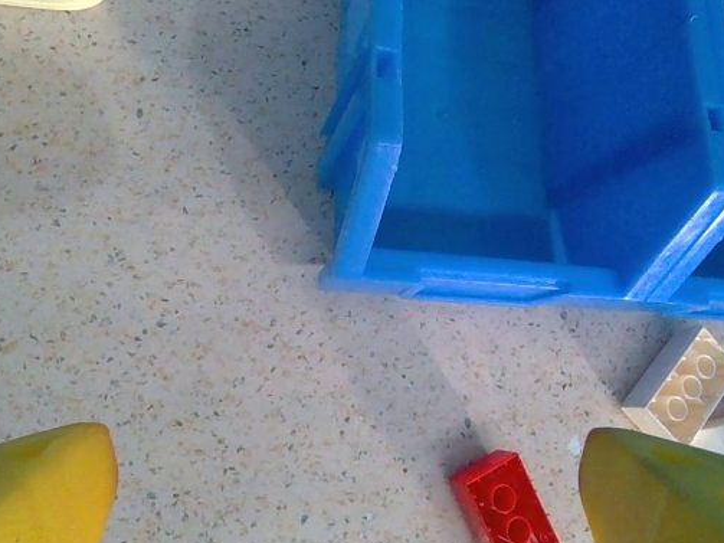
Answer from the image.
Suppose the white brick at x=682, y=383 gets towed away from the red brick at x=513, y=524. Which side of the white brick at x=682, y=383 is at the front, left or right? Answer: right
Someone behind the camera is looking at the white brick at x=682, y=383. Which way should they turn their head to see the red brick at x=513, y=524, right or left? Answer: left
